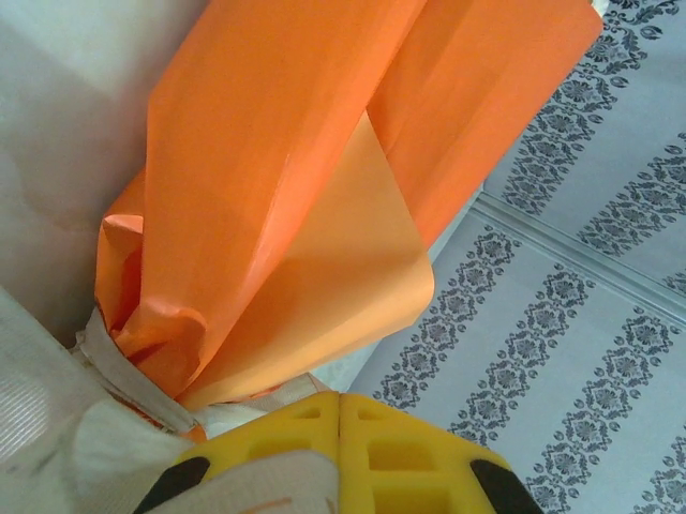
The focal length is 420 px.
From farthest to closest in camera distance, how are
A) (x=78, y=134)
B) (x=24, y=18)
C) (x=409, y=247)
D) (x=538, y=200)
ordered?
(x=538, y=200), (x=409, y=247), (x=78, y=134), (x=24, y=18)

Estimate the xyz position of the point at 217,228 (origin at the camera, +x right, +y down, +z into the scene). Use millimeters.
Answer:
(-28, -8, 99)

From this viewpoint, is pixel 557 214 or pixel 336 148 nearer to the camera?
pixel 336 148

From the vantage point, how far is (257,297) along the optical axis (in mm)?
128

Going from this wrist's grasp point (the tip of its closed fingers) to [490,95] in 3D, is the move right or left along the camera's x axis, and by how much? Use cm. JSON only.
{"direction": "right", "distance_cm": 5.0}

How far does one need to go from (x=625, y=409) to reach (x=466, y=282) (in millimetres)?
307

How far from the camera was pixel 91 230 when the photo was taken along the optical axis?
0.402ft

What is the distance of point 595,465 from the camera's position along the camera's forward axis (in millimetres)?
637

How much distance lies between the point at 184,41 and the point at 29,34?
0.107 feet

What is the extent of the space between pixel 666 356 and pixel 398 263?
2.399 ft

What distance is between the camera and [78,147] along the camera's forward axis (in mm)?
106

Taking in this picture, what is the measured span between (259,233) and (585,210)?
24.67 inches

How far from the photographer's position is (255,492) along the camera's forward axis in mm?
58

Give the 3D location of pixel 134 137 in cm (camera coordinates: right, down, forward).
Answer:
(-5.6, -3.4, 11.7)

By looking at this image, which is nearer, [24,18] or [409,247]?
[24,18]

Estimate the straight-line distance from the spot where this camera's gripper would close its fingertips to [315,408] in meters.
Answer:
0.013

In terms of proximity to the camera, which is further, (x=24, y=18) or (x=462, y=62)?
(x=462, y=62)

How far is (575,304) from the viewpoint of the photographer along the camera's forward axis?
27.38 inches

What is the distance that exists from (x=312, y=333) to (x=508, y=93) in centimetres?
10.3

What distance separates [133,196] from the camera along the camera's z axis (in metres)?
0.114

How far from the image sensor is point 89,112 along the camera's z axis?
103 mm

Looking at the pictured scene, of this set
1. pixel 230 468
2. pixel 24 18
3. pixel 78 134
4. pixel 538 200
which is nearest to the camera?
pixel 230 468

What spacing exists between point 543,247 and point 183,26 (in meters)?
0.727

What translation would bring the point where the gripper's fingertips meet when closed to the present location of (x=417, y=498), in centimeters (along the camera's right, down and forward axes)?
(1.1, -0.1, -3.4)

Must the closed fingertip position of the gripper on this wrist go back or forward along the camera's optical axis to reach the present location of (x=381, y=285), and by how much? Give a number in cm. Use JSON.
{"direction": "forward", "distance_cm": 3.6}

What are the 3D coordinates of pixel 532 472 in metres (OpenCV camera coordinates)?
(0.308, 0.333, 0.654)

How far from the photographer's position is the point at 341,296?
12.8cm
